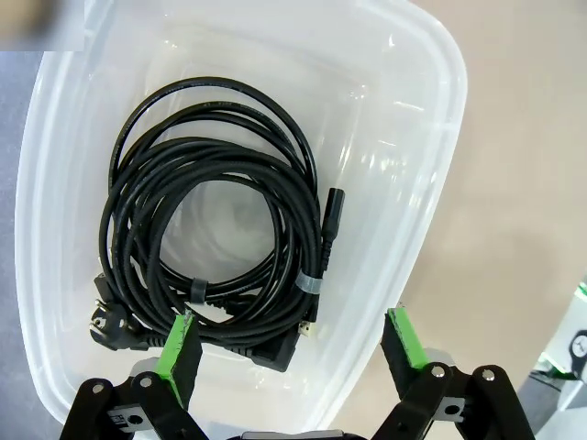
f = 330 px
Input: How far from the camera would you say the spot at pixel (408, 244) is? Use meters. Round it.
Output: I'd say 0.16 m.
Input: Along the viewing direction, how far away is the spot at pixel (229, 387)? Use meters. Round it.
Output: Depth: 0.32 m.
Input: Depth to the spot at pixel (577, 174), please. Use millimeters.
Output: It's about 280 mm away.
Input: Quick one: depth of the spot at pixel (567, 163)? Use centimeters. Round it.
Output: Roughly 27 cm from the viewpoint.
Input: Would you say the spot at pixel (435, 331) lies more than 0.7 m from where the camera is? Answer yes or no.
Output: No
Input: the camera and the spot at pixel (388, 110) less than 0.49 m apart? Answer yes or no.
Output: Yes
